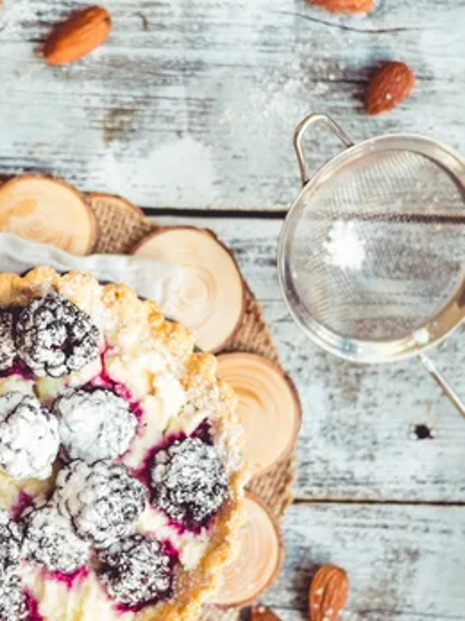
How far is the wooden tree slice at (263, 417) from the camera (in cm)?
67.7
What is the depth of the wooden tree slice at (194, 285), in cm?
67.9
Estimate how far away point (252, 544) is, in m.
0.680
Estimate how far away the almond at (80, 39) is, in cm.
68.5
